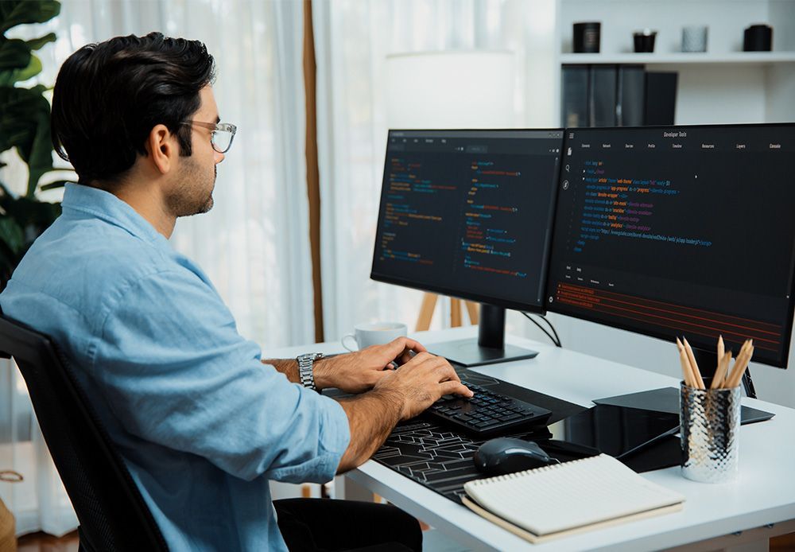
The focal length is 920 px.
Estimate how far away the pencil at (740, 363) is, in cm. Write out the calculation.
Edge pixels: (751, 339), (729, 388)
True span across the line of sight ≈ 6.9 cm
Span in pixels = √((751 - 729)² + (388 - 339)²) = 54 px
Depth = focal length · true span / span in pixels = 920 · 6.9 / 54 = 117.6 cm
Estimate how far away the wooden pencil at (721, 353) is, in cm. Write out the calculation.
Edge pixels: (721, 335), (720, 370)
True span across the line of sight ≈ 4.7 cm
Span in pixels = √((721 - 720)² + (370 - 335)²) = 35 px
Depth = focal length · true span / span in pixels = 920 · 4.7 / 35 = 123.5 cm
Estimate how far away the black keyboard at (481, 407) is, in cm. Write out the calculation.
Edge pixels: (425, 412), (551, 415)
True span across the line of sight ≈ 19.9 cm
Span in pixels = √((551 - 425)² + (415 - 412)²) = 126 px
Depth = focal length · true span / span in pixels = 920 · 19.9 / 126 = 145.3 cm
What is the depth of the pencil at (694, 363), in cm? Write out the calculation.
Edge pixels: (684, 339), (701, 389)
True span across the line of sight ≈ 7.0 cm
Span in pixels = √((701 - 684)² + (389 - 339)²) = 53 px
Depth = focal length · true span / span in pixels = 920 · 7.0 / 53 = 121.5 cm
